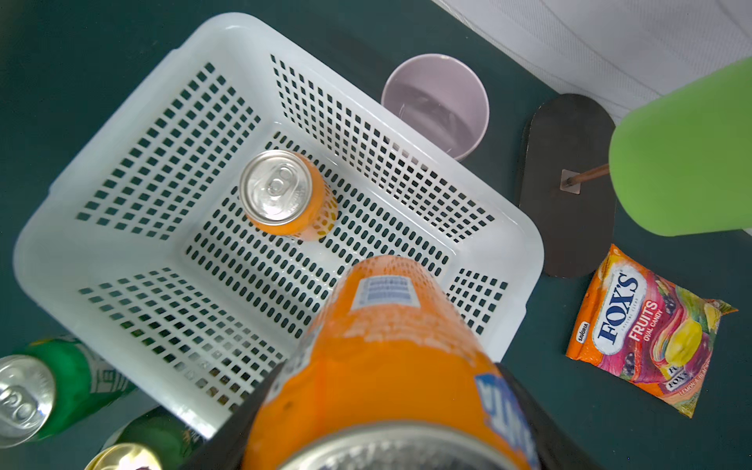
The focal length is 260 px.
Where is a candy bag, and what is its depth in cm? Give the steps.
Position in the image: (646, 329)
Endpoints: (626, 380), (674, 283)
Size in the image = √((674 − 626)² + (380 − 283)²) = 108 px
True size ≈ 12.1 cm
Depth = focal length × true size / size in the image = 260 × 12.1 / 108 = 29.1 cm
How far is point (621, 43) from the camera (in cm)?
29.1
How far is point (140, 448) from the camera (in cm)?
17.8
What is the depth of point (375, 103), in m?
0.21
